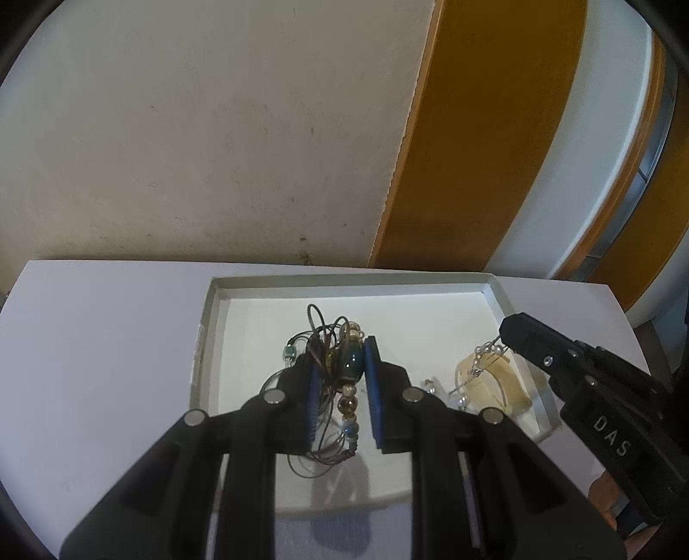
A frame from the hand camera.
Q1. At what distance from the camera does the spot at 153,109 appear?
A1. ~15.2 cm.

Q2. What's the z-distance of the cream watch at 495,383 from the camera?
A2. ~19.8 cm.

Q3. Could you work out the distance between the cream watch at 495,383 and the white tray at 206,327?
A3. ~25.2 cm.

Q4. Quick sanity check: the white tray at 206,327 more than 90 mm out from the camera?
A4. Yes.

